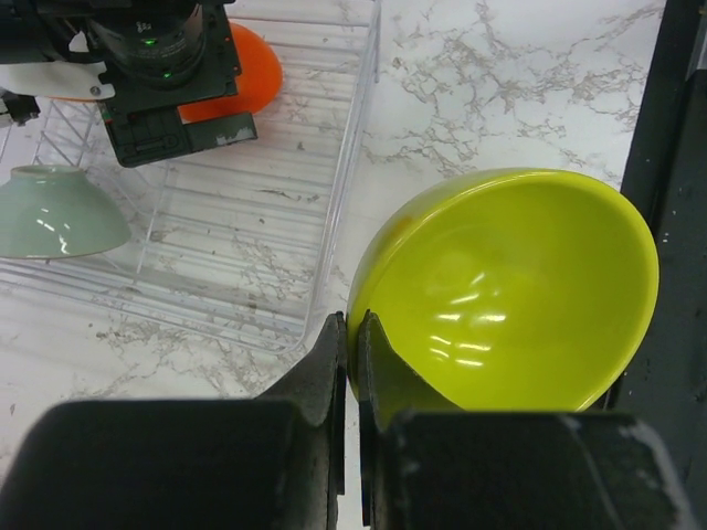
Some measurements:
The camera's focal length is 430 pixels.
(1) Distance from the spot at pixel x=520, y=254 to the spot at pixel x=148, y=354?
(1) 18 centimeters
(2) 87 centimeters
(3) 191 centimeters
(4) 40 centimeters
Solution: 4
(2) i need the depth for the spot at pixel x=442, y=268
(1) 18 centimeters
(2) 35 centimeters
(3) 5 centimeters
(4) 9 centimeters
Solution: 1
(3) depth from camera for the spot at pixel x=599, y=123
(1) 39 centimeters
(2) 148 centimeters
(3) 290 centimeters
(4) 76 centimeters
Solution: 1
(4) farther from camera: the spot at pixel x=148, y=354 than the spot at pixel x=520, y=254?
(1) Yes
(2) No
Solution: 1
